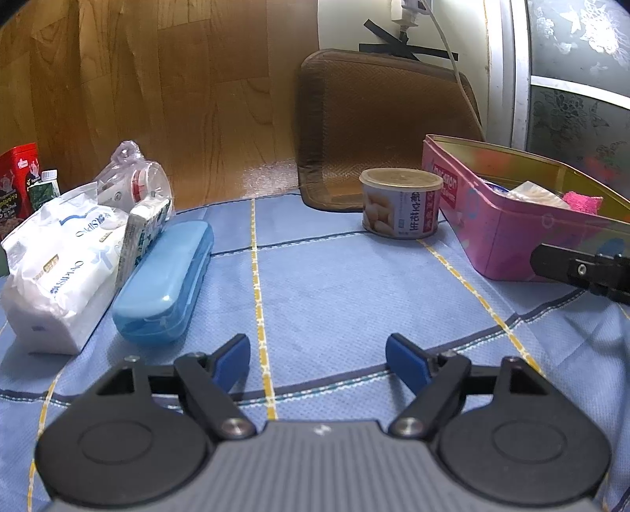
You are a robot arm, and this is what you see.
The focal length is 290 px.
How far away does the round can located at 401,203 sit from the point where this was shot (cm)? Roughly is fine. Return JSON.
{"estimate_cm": 25}
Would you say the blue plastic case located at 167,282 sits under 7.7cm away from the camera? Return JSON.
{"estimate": false}
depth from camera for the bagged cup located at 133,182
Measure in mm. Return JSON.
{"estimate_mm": 315}
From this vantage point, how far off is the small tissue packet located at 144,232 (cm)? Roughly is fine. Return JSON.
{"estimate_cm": 18}
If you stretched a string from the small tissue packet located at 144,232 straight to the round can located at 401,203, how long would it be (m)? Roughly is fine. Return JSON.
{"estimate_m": 0.21}
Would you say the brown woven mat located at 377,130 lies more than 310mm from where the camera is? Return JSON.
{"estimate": true}
